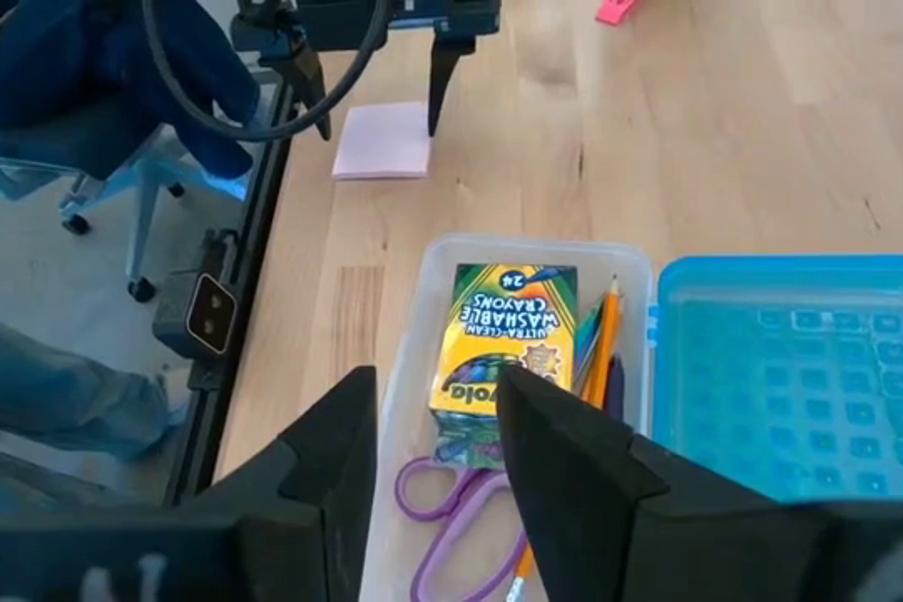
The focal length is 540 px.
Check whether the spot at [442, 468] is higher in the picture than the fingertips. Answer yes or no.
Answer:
No.
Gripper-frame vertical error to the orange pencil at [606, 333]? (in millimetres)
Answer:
Down: 70 mm.
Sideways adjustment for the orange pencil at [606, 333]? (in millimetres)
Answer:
Right: 113 mm.
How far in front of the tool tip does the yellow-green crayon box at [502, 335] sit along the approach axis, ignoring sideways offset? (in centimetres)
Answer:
Around 17.4 cm.
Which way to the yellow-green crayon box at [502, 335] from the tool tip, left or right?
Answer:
Right.
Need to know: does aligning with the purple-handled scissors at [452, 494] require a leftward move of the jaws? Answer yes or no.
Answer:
No.
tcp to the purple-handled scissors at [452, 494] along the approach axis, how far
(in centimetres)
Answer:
Around 14.1 cm.
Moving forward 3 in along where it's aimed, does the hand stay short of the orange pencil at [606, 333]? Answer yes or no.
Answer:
Yes.
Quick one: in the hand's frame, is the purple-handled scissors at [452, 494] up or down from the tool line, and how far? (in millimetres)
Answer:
Down: 145 mm.
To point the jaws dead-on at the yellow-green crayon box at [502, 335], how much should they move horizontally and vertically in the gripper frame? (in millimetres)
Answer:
Right: 51 mm and down: 66 mm.
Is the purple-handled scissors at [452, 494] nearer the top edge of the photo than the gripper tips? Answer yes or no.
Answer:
No.
